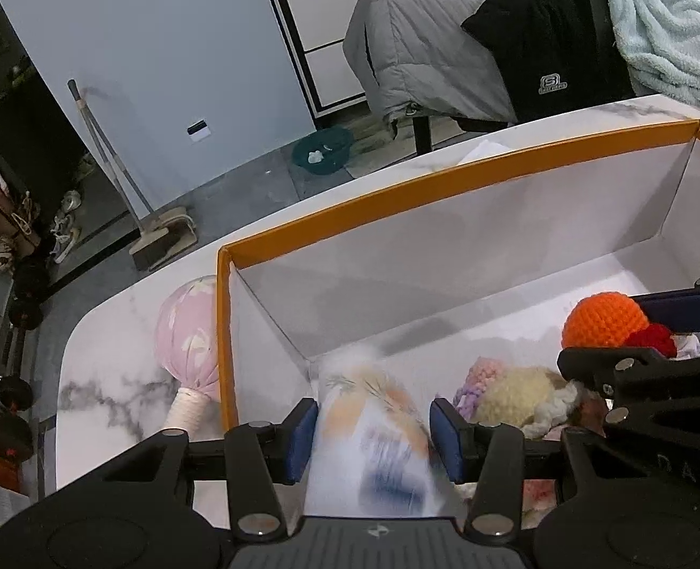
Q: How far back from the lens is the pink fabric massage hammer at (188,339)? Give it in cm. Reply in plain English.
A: From the lens, the pink fabric massage hammer at (188,339) is about 21 cm away.
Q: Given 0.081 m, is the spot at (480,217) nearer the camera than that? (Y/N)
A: N.
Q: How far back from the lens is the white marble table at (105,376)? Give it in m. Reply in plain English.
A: The white marble table at (105,376) is at a depth of 0.31 m.
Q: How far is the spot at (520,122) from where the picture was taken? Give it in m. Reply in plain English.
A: Seen from the camera, the spot at (520,122) lies at a depth of 0.67 m.
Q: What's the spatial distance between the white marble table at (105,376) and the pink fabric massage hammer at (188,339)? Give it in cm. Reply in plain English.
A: The estimated distance from the pink fabric massage hammer at (188,339) to the white marble table at (105,376) is 18 cm.
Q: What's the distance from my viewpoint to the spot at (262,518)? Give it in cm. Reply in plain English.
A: The spot at (262,518) has a depth from the camera of 6 cm.
